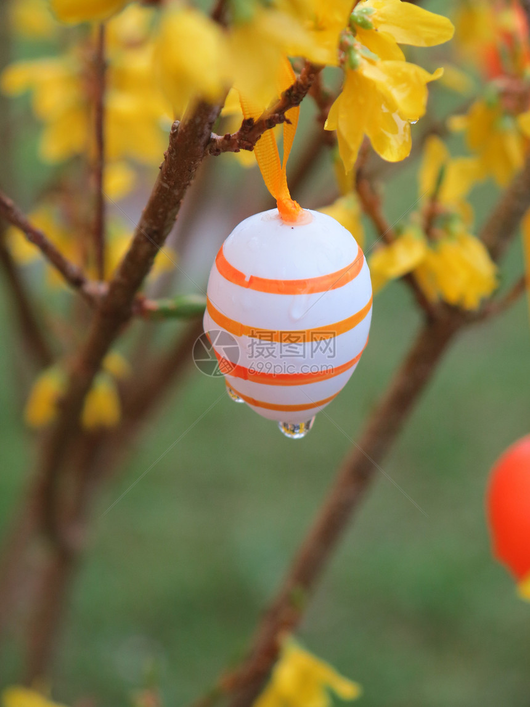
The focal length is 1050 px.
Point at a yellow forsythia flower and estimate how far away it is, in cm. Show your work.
Pixel: (191, 57)
Edge pixels: (185, 9), (196, 97)
Apparent size = √((196 - 185)² + (97 - 9)²) = 89 px
Actual size ≈ 2.0 cm
Depth = focal length · actual size / apparent size = 1050 · 2.0 / 89 = 23.6 cm
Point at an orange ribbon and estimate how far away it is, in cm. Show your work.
Pixel: (272, 151)
Edge pixels: (282, 62), (285, 220)
Apparent size = √((285 - 282)² + (220 - 62)²) = 158 px
Actual size ≈ 4.6 cm
Depth = focal length · actual size / apparent size = 1050 · 4.6 / 158 = 30.6 cm
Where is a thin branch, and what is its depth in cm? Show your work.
Pixel: (123, 297)
Edge pixels: (45, 527), (201, 102)
Apparent size = √((201 - 45)² + (527 - 102)²) = 453 px
Actual size ≈ 15.2 cm
Depth = focal length · actual size / apparent size = 1050 · 15.2 / 453 = 35.2 cm
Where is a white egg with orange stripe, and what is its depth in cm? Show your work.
Pixel: (289, 314)
Edge pixels: (285, 433), (291, 224)
Apparent size = √((291 - 285)² + (433 - 224)²) = 209 px
Actual size ≈ 6.1 cm
Depth = focal length · actual size / apparent size = 1050 · 6.1 / 209 = 30.6 cm
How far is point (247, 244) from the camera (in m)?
0.305
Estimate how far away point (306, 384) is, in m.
0.307
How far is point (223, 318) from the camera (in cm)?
30.7
